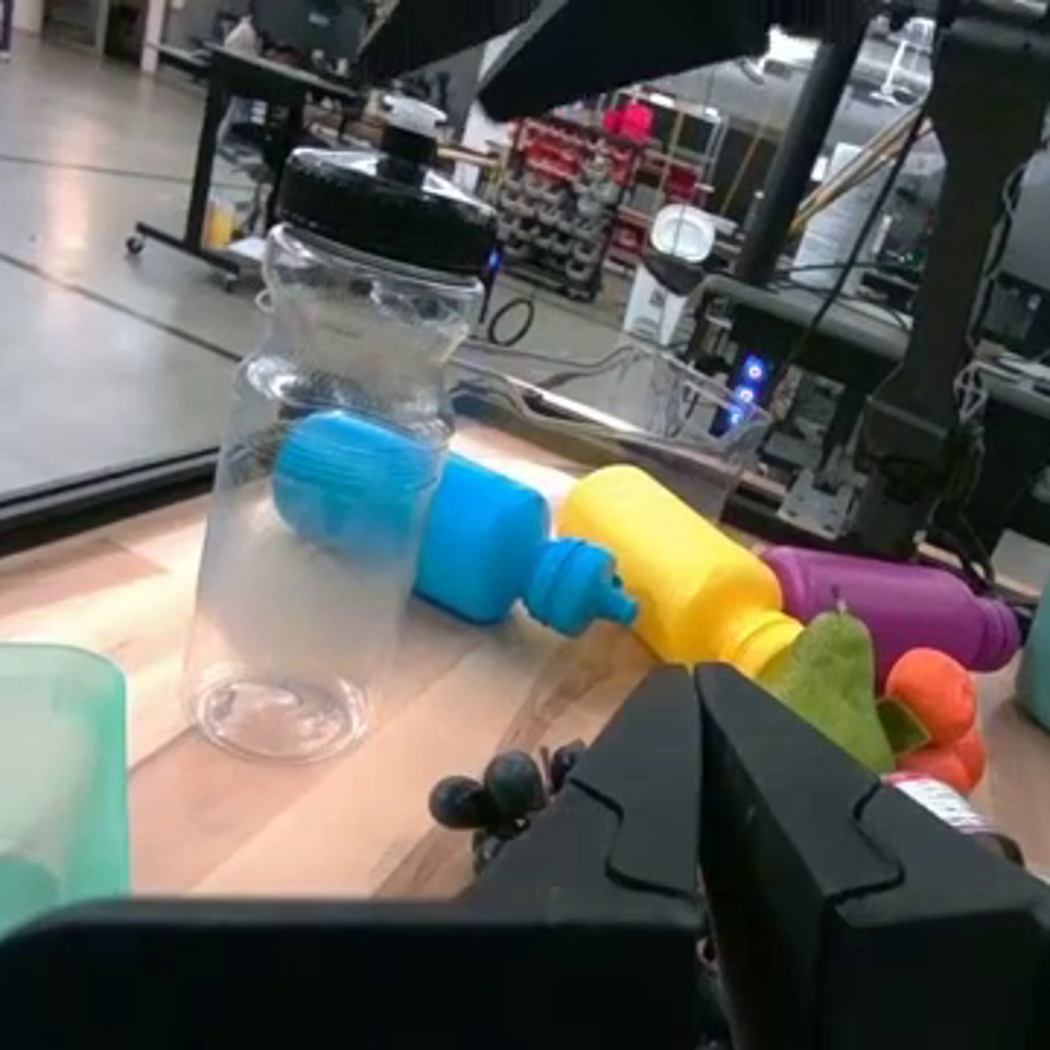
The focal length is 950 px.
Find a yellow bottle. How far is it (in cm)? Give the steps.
Location: (701, 584)
Opposite edges: (640, 608), (716, 531)
Size in the image = √((716 - 640)² + (608 - 531)²) = 108 px
Real size ≈ 5.6 cm
Distance = focal length · real size / size in the image = 950 · 5.6 / 108 = 49.3 cm
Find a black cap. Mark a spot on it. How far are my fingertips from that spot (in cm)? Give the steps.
Where the fingertips would meet: pixel (696, 698), depth ≈ 11.0 cm
Black cap: pixel (363, 199), depth ≈ 27.9 cm
Forward = object depth - fingertip depth = 27.9 - 11.0 = 16.9 cm
Right of the fingertips ≈ -8.3 cm
Down from the fingertips ≈ -11.8 cm
Distance = √(forward² + right² + down²) = √(16.9² + (-8.3)² + (-11.8)²) = 22.2 cm
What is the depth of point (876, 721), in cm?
41.5
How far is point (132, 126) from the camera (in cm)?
541.4
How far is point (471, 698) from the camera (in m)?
0.432
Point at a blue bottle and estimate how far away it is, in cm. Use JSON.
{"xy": [494, 564], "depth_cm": 46.6}
